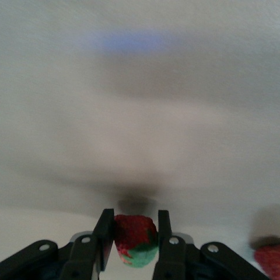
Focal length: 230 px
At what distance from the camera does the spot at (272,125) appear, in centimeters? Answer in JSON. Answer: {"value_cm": 12.8}
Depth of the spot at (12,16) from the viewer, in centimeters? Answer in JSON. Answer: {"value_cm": 11.4}
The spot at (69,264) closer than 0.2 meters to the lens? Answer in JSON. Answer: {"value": true}
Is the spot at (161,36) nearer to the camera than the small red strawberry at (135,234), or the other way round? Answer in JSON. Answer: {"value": "spot at (161,36)"}
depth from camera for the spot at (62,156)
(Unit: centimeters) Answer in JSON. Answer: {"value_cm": 15.0}
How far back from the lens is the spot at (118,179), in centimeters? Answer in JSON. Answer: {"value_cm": 15.6}
